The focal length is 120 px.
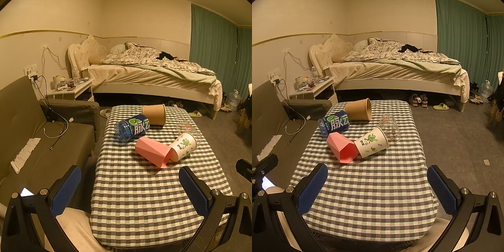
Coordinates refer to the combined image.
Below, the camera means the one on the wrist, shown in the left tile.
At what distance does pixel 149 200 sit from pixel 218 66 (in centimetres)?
358.1

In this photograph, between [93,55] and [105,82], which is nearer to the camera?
[105,82]

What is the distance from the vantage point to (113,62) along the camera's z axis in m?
1.404

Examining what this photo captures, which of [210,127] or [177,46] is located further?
[177,46]

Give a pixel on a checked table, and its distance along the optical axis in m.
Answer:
[153, 193], 0.248 m

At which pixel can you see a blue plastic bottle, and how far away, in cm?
(132,127), 37.0 cm

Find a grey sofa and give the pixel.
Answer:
(17, 135)

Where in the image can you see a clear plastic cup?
[189,129]

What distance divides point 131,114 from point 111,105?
1.230 meters

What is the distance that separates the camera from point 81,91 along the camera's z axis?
111.5 centimetres

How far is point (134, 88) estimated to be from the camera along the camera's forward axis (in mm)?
1429

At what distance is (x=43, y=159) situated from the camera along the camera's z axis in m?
0.557

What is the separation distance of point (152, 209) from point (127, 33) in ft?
9.900

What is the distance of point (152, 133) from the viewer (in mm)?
434

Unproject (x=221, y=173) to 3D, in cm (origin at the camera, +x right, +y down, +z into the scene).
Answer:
(30.6, 14.7, 26.6)

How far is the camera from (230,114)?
169.4cm

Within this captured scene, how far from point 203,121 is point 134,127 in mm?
1496

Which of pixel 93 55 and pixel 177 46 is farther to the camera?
pixel 177 46

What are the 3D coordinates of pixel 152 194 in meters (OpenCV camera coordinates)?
(0.064, 0.163, 0.248)

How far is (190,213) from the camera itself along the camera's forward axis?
0.193 meters

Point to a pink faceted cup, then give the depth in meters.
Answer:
(152, 151), 0.298 meters

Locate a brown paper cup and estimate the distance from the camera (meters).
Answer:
(154, 114), 0.429 meters

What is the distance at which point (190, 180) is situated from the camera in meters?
0.079
